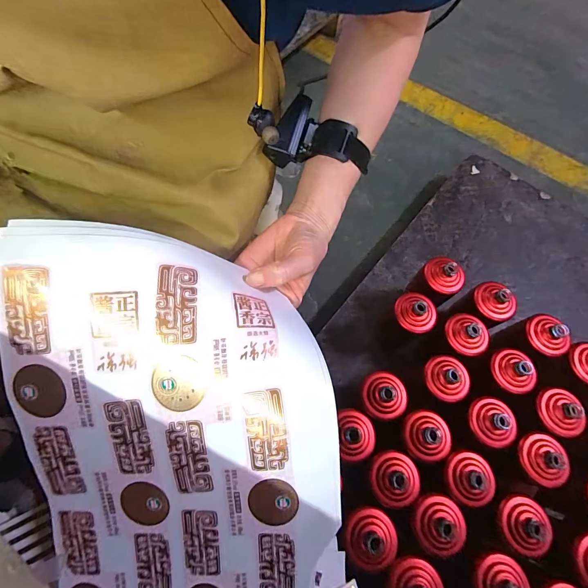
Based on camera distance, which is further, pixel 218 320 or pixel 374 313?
pixel 374 313

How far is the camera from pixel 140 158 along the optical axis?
278 millimetres

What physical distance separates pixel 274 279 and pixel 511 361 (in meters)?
0.54

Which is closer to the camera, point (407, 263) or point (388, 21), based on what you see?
point (388, 21)

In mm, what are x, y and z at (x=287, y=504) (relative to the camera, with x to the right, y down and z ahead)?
(-5, 159, 247)

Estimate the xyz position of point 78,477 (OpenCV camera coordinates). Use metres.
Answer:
(-0.164, 0.140, 0.249)

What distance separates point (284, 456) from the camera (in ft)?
0.79

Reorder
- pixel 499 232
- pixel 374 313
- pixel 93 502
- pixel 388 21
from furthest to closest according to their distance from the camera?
pixel 499 232 → pixel 374 313 → pixel 388 21 → pixel 93 502

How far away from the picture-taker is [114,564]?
0.27m

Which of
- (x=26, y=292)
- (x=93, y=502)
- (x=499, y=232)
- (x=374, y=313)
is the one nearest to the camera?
(x=26, y=292)

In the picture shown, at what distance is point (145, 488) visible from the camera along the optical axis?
0.821 ft

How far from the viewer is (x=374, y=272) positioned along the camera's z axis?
82.7 centimetres

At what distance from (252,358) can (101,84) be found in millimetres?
202

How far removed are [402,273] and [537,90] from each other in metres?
0.96

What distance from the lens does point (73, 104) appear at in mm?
251

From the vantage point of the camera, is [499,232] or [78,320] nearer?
[78,320]

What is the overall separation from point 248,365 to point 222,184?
17.0 centimetres

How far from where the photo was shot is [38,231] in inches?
9.19

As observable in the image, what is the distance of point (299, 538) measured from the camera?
0.828 feet

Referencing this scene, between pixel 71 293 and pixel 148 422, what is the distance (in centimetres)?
10.6

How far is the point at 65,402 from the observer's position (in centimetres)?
23.3

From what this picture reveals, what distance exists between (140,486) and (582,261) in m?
1.11

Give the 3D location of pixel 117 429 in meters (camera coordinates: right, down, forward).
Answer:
(-0.128, 0.099, 0.238)
